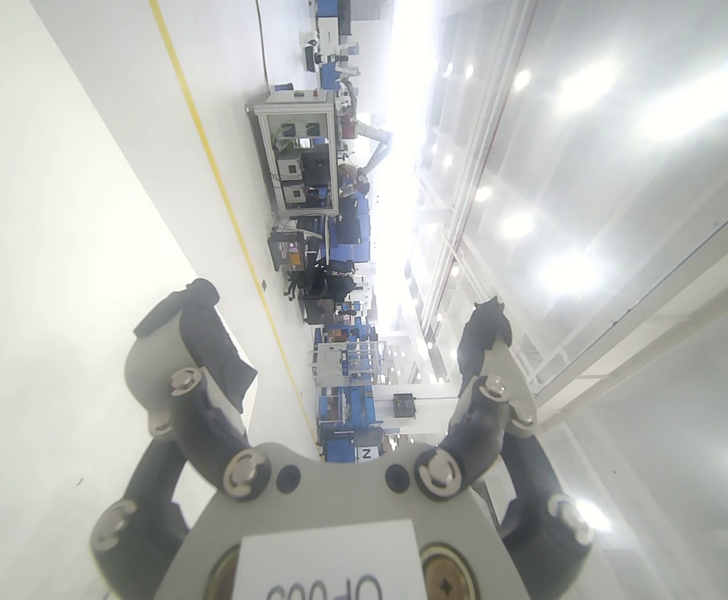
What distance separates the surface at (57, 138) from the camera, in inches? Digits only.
11.9
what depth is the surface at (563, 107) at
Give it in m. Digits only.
3.528
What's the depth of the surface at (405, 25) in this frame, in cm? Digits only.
480.5
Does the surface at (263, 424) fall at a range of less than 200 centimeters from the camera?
no
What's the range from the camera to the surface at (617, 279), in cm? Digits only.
333.7
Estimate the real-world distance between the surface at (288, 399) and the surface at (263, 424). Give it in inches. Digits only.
38.6
